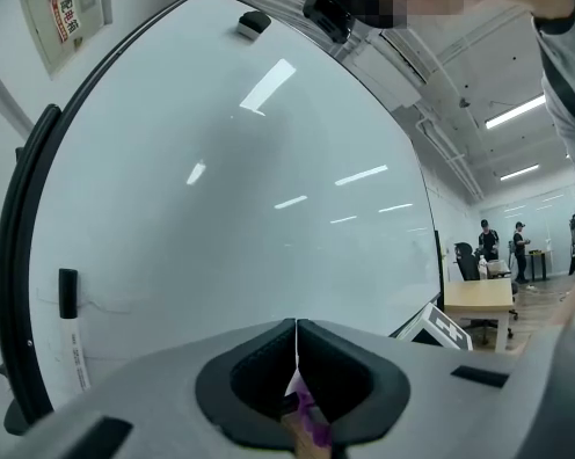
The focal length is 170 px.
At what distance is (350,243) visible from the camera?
29.5 cm

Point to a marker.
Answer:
(70, 328)

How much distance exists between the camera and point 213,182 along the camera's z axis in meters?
0.179

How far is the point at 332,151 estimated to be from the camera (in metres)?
0.317

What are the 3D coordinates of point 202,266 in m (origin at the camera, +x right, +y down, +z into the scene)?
(-0.082, 0.035, 0.158)

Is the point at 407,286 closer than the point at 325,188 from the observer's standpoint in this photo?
No

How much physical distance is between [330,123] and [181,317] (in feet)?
1.366

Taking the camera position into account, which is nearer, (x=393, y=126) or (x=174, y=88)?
(x=174, y=88)

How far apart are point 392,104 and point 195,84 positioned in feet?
8.130

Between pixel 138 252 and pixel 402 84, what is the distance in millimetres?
2514

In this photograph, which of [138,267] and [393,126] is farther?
[393,126]

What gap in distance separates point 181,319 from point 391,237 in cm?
45.1

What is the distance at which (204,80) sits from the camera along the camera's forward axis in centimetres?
18.9

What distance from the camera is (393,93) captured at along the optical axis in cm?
154.9

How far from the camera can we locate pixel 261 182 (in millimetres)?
214

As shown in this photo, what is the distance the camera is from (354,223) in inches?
12.33

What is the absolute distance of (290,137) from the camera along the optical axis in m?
0.259

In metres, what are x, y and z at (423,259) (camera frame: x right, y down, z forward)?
(0.512, 0.110, 0.554)
